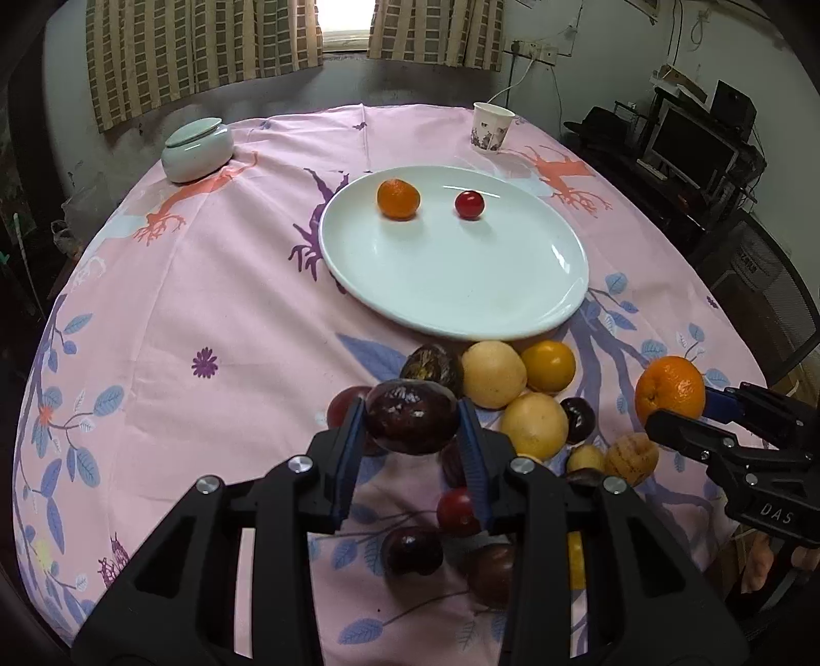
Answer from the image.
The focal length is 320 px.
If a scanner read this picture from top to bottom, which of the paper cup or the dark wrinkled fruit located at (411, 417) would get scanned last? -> the dark wrinkled fruit
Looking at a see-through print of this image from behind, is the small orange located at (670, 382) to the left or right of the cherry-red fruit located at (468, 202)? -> left
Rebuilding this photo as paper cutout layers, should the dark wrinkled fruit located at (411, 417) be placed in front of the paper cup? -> yes
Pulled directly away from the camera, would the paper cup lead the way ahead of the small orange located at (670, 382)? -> yes
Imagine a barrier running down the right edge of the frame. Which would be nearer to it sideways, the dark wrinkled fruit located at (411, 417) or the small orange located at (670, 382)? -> the small orange
